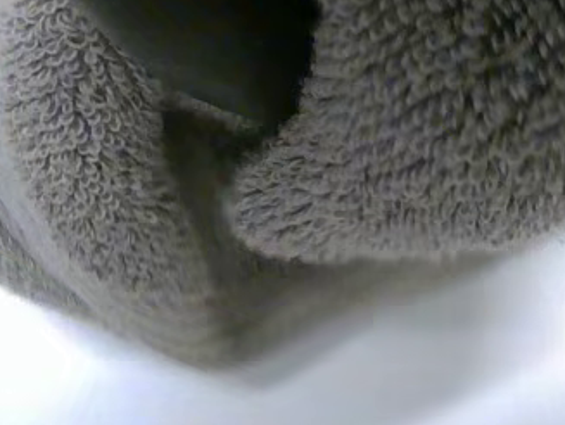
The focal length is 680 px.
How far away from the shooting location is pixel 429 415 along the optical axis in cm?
30.8

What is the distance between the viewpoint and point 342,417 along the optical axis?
31.1 cm

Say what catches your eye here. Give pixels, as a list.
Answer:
- towel (477, 83)

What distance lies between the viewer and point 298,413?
31.2 cm

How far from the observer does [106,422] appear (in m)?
0.313

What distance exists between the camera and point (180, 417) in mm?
314
